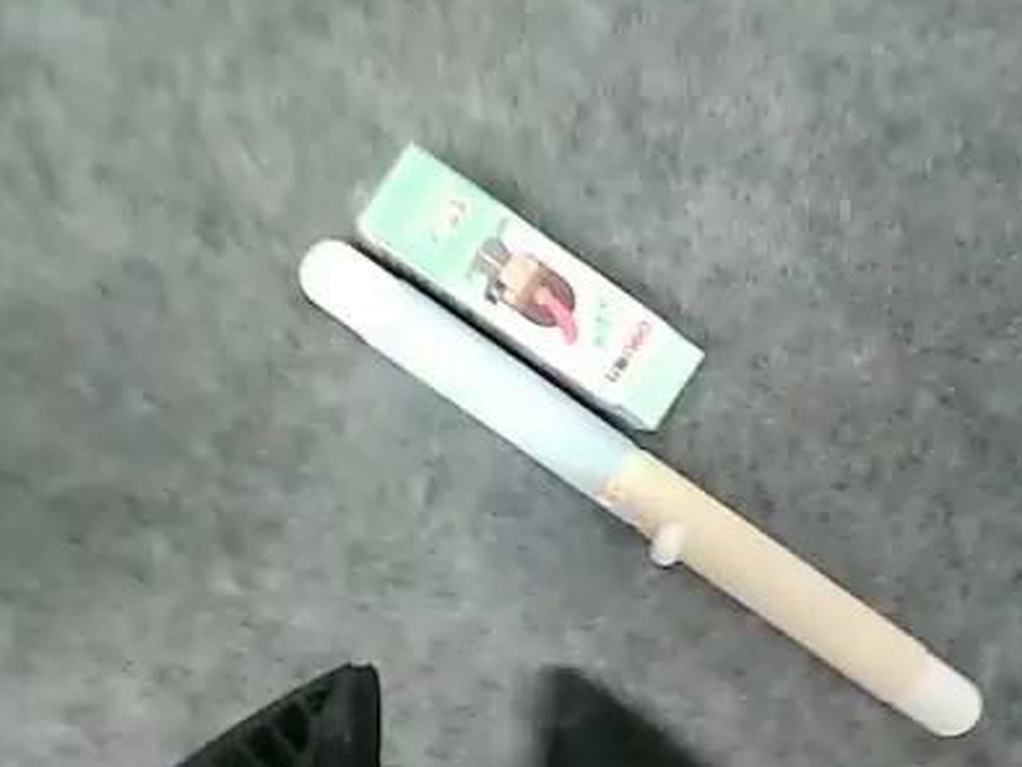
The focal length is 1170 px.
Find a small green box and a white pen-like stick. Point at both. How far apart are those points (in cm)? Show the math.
Small green box: at (435, 224), depth ≈ 19.6 cm
White pen-like stick: at (690, 526), depth ≈ 20.3 cm
Gap across the image ≈ 6.7 cm
Depth gap = 20.3 − 19.6 = 0.7 cm
Total distance = √(gap across the image² + depth gap²) = √(6.7² + 0.7²) = 6.7 cm
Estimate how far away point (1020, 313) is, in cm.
21.4
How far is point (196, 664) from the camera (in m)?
0.201
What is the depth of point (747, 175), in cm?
20.9
